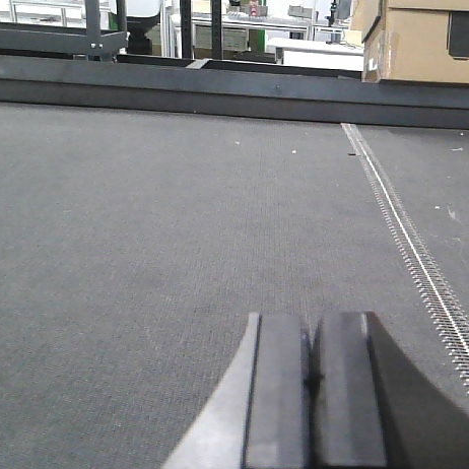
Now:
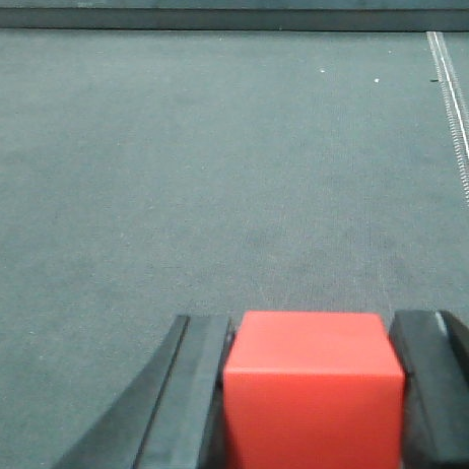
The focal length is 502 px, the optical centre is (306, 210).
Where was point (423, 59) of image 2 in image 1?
[340, 140]
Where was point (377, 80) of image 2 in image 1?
[294, 151]
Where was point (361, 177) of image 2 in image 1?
[280, 224]
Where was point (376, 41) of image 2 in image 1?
[292, 125]
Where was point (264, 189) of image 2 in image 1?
[163, 232]
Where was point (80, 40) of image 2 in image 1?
out of view
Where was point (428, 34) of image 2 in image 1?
[342, 124]
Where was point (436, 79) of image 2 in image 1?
[353, 153]
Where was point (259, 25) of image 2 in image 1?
[172, 106]
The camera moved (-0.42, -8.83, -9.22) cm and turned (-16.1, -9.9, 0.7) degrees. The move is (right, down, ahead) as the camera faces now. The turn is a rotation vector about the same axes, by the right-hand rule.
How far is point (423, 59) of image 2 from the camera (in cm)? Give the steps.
Match in image 1: (340, 140)
Lens distortion: small
With the camera's turn undone = (340, 140) rotated by (16.1, 9.9, -0.7) degrees = (435, -20)
Parallax in y = -20 - 59 = -79 px
Pixels from centre = -20 - 210 = -230 px
Depth = (focal length * move down - pixels from centre * move ahead) / parallax = (502 * (-8.83) - (-230) * (-9.22)) / (-79) = (-4432.66 - 2120.6) / (-79) = -6553.26 / (-79) = 83.0 cm
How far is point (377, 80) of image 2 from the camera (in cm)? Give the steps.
Match in image 1: (294, 151)
Lens distortion: small
With the camera's turn undone = (294, 151) rotated by (16.1, 9.9, -0.7) degrees = (383, -3)
Parallax in y = -3 - 80 = -83 px
Pixels from centre = -3 - 210 = -213 px
Depth = (focal length * move down - pixels from centre * move ahead) / parallax = (502 * (-8.83) - (-213) * (-9.22)) / (-83) = (-4432.66 - 1963.86) / (-83) = -6396.52 / (-83) = 77.1 cm
